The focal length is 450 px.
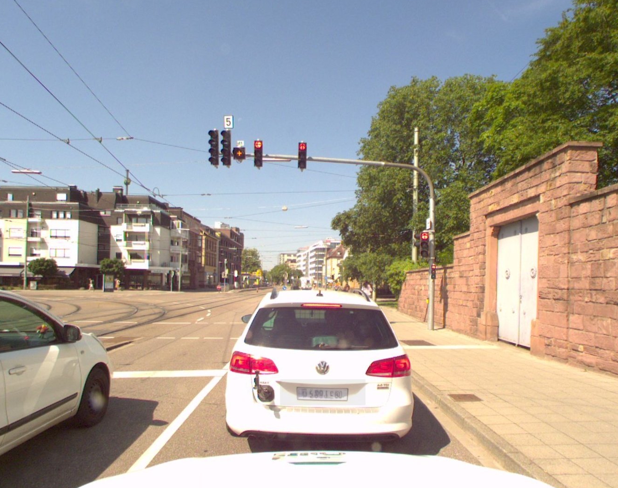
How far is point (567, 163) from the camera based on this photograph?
8.15 meters

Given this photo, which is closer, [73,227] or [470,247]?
[470,247]

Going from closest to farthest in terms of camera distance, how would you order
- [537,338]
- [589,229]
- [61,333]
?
[61,333] < [589,229] < [537,338]

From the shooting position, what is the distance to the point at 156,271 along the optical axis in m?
69.8

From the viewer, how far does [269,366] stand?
3.73m

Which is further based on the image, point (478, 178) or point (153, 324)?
point (478, 178)

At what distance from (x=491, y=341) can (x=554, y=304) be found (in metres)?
3.17

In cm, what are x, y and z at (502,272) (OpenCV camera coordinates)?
(483, 72, 1128)

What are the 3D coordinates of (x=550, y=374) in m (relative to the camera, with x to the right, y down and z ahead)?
(3.69, 1.97, 6.80)

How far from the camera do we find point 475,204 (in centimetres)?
1260

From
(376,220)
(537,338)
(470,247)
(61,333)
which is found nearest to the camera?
(61,333)

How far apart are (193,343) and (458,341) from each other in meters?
6.62

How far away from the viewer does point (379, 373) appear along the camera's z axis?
382cm

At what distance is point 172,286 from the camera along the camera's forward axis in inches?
2751

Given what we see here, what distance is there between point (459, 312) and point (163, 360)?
889 centimetres

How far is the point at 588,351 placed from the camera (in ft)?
24.0

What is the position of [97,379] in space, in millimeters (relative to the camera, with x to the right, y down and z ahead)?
(-2328, 1484, 4836)

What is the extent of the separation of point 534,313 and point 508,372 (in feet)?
9.62

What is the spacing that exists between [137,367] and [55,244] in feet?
217

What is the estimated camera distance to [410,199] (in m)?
27.6

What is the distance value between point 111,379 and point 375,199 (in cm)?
2055

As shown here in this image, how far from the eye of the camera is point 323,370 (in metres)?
3.52

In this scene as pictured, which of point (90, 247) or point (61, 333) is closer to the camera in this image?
point (61, 333)
